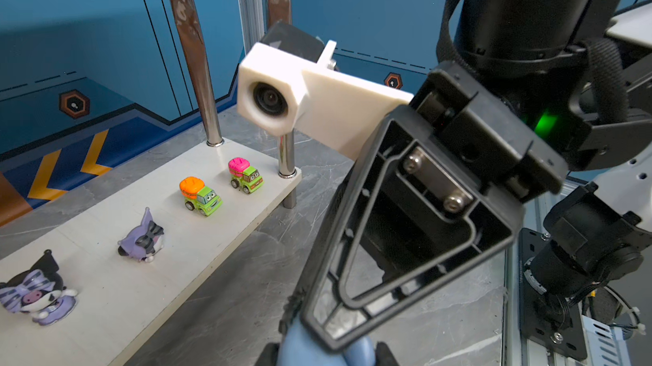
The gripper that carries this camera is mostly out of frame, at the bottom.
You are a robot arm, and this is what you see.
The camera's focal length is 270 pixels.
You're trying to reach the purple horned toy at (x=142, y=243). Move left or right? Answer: My answer: left.
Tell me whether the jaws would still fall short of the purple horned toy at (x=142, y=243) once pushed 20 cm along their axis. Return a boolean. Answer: false
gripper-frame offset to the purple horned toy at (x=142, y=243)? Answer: It's 19.5 cm left, 7.0 cm down and 17.1 cm forward in the gripper's frame.
